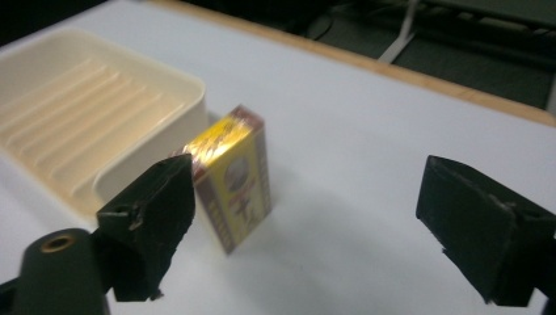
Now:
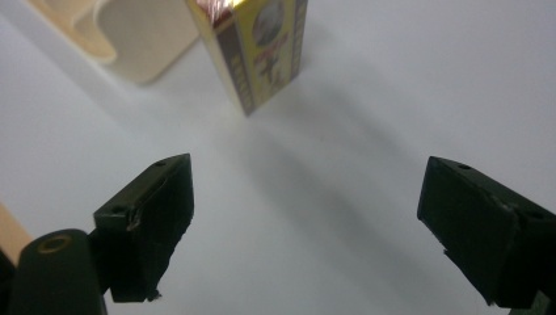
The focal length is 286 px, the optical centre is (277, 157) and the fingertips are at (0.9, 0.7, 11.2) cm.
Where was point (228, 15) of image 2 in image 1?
[202, 172]
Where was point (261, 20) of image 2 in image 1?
[230, 172]
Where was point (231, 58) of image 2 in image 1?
[208, 204]
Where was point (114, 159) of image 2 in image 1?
out of view
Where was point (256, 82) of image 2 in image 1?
[232, 221]
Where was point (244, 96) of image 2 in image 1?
[223, 235]
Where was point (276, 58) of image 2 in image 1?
[247, 199]
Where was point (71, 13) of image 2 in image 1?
[73, 184]
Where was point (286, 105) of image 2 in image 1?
[264, 238]
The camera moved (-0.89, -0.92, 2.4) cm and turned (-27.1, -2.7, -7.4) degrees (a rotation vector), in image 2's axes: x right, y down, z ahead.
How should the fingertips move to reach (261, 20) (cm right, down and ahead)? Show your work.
Match in image 1: (230, 172)
Lens distortion: small
Corrected for the turn = (230, 172) rotated by (27.1, 2.7, 7.4) degrees = (248, 24)
Disparity in x = 248 − 261 = -13 px
Pixels from centre = 248 − 277 = -29 px
Depth = (focal length × move right − pixels from centre × move ahead) ÷ disparity = (286 × (-0.89) − (-29) × 2.4) ÷ (-13) = (-254.54 − (-69.6)) ÷ (-13) = -184.94 ÷ (-13) = 14.2 cm
Right of the camera = (x − centre x) × depth ÷ focal length = (261 − 277) × 14.2 ÷ 286 = -0.8 cm
Down from the camera = (y − centre y) × depth ÷ focal length = (20 − 157) × 14.2 ÷ 286 = -6.8 cm
Offset = (right, down, depth) − fingertips = (-0.8, -6.8, 14.2) − (0.9, 0.7, 11.2) = (-1.7, -7.5, 3.0) cm
Is that point where the fingertips would close? no
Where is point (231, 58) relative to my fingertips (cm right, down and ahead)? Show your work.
Match in image 1: (208, 204)
Lens distortion: small
Corrected for the turn = (208, 204) rotated by (27.1, 2.7, 7.4) degrees = (223, 57)
Disparity in x = 223 − 231 = -8 px, too small to triangulate
Estimated depth ≈ 15.0 cm
Right of the camera = (x − centre x) × depth ÷ focal length = (231 − 277) × 15.0 ÷ 286 = -2.4 cm
Down from the camera = (y − centre y) × depth ÷ focal length = (58 − 157) × 15.0 ÷ 286 = -5.2 cm
Offset = (right, down, depth) − fingertips = (-2.4, -5.2, 15.0) − (0.9, 0.7, 11.2) = (-3.3, -5.9, 3.8) cm
Is that point where the fingertips would close? no
